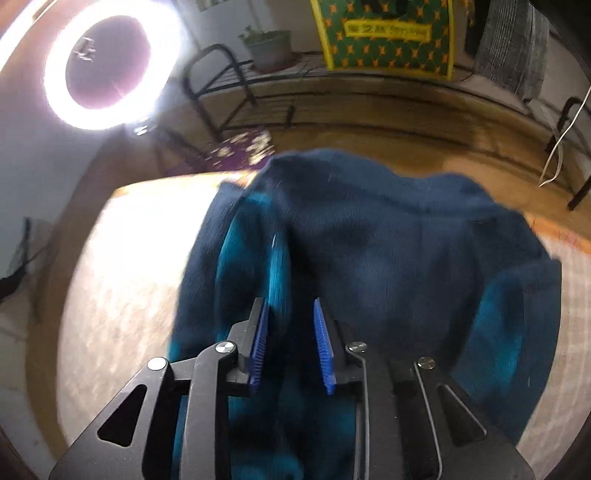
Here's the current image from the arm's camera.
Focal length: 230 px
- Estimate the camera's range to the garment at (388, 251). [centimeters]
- 13.4 cm
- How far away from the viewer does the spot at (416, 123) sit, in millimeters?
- 656 mm
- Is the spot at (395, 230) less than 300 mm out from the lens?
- Yes
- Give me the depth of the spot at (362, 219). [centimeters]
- 14.6 cm
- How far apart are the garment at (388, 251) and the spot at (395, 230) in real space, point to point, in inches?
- 0.7 in
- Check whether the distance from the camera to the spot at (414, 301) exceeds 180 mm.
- No
